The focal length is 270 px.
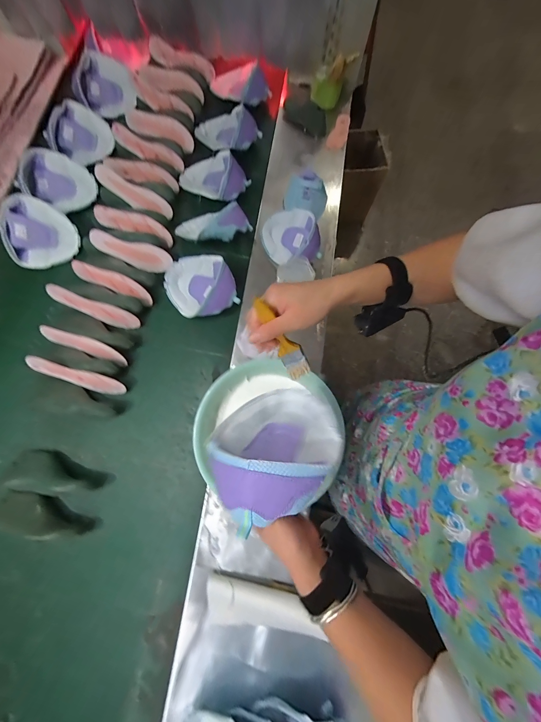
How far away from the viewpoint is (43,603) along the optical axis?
0.628 m

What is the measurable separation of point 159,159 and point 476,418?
105.2 cm

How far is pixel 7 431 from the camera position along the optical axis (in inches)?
27.65

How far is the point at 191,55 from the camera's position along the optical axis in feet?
2.997

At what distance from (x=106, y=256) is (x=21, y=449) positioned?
21.74 inches

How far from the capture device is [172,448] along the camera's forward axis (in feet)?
2.244

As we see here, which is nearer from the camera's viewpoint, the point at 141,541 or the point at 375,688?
the point at 375,688

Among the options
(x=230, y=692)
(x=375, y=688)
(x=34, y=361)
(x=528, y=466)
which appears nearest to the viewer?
(x=528, y=466)

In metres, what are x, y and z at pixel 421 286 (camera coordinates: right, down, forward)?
(0.199, -0.097, 0.356)

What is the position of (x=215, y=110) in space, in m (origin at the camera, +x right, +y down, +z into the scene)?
(-0.185, -0.844, 0.916)

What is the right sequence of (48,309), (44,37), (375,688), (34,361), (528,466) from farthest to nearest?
1. (44,37)
2. (48,309)
3. (34,361)
4. (375,688)
5. (528,466)

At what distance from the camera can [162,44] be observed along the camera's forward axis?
90.7cm

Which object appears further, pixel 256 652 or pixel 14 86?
pixel 14 86

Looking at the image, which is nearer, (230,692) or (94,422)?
(230,692)

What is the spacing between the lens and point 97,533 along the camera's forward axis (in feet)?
2.151

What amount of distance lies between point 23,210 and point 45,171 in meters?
0.163

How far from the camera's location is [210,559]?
61.2cm

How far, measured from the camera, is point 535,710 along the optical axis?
0.142 m

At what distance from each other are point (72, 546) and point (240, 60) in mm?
1502

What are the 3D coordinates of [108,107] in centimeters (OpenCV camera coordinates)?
(-56.0, -87.6, 93.8)

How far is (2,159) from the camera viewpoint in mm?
858

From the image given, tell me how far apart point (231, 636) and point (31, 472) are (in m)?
0.571

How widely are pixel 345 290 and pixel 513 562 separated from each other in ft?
0.892
